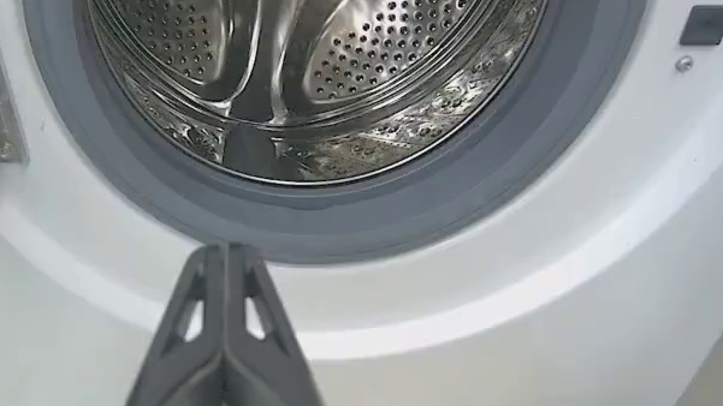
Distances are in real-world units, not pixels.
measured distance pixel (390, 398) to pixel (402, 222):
6.4 inches
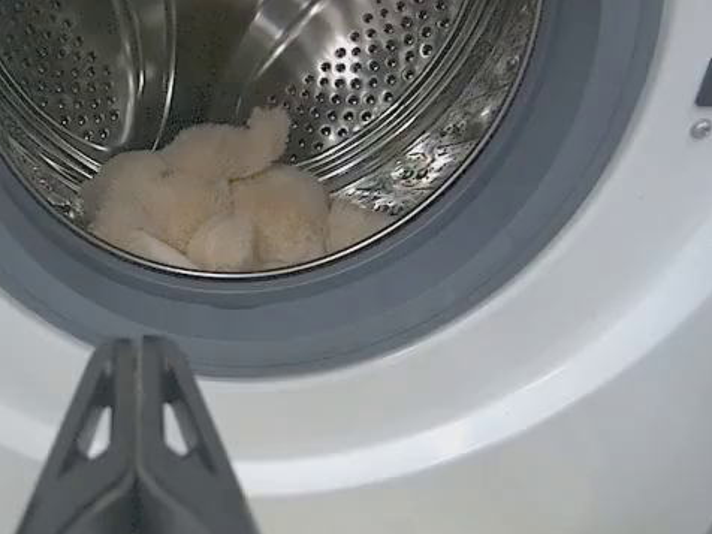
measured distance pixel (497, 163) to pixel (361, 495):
8.3 inches
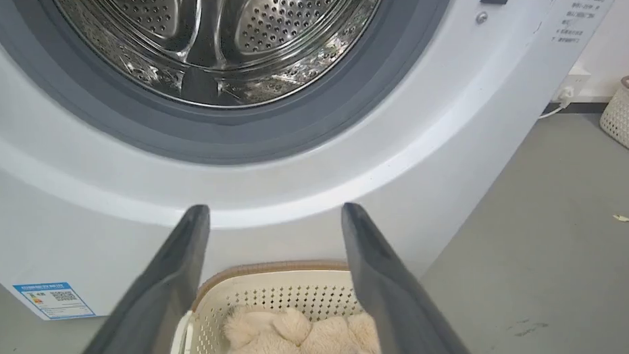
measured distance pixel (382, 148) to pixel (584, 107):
44.5 inches
